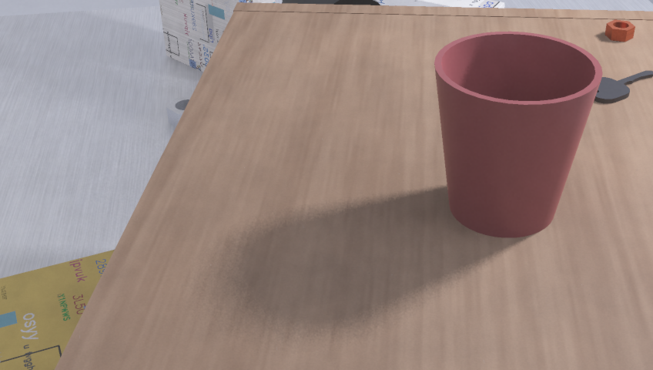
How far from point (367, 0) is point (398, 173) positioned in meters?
0.396

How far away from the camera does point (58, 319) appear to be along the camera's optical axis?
68.3cm

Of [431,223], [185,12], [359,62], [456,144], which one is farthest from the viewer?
[185,12]

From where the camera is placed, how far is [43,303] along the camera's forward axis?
0.699m

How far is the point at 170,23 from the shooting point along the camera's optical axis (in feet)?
3.586

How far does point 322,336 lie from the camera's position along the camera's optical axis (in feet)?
1.151

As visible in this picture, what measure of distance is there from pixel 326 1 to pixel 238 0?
20.2 cm

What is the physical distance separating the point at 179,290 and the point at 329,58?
0.237 meters

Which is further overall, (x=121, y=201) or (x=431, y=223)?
(x=121, y=201)

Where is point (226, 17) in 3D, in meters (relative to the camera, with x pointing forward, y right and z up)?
(1.008, -0.117, 0.195)

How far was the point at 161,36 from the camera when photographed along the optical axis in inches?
46.63

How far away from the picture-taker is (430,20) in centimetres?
61.3

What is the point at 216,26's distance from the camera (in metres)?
1.028

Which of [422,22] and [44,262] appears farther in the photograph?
[44,262]

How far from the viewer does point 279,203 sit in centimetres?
43.0

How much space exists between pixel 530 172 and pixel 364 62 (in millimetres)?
209

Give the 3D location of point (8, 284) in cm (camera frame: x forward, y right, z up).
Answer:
(71.9, -26.5, -8.3)
